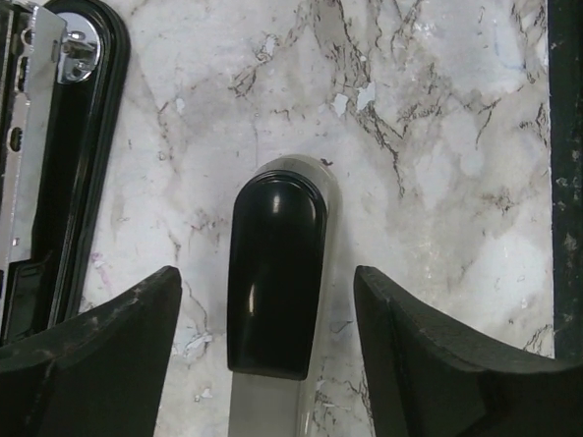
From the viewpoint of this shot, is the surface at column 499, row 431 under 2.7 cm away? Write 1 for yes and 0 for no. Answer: 0
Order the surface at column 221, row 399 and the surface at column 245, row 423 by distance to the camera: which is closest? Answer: the surface at column 245, row 423
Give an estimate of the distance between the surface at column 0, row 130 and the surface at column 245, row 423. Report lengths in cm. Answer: Roughly 13.8 cm in a straight line.
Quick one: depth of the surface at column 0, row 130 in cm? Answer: Depth: 15.7 cm.
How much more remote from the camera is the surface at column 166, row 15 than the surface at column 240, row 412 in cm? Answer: It's 4.1 cm deeper.
